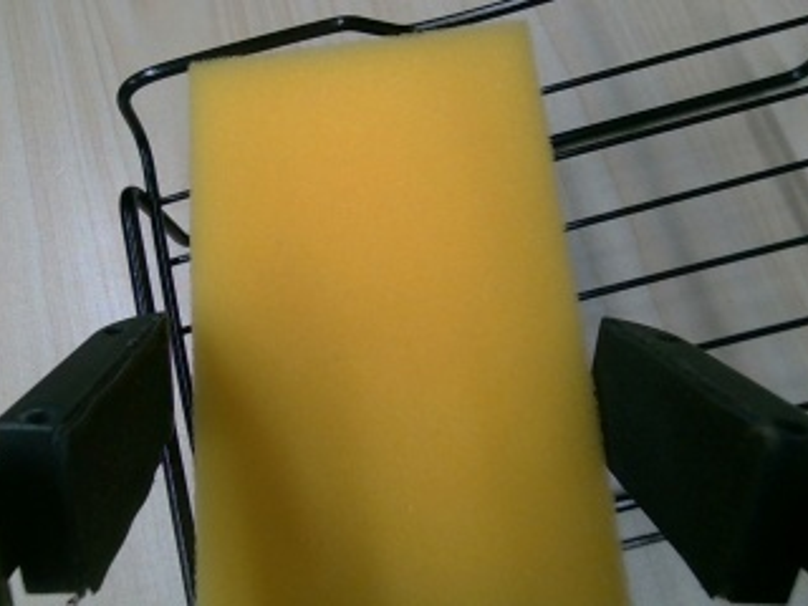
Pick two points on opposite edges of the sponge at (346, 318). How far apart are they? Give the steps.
True span ≈ 6.2 cm
Edges: (195, 321), (576, 314)
Span in the image = sqrt((576 - 195)^2 + (321 - 314)^2) = 381 px
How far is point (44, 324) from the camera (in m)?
0.177
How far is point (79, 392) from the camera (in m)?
0.067
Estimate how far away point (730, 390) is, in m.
0.065
